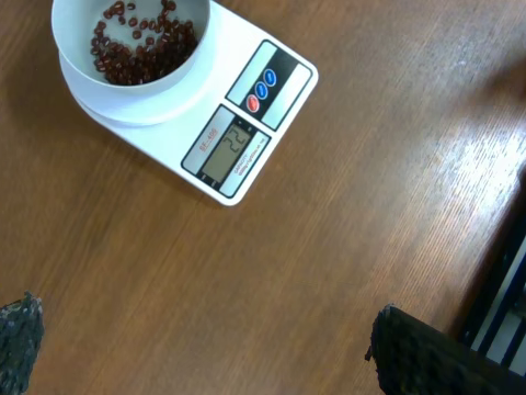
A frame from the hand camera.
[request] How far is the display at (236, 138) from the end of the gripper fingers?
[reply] 242 mm
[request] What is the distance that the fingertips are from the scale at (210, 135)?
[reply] 241 mm
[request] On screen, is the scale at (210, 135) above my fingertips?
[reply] yes
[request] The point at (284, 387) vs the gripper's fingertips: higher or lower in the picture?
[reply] lower
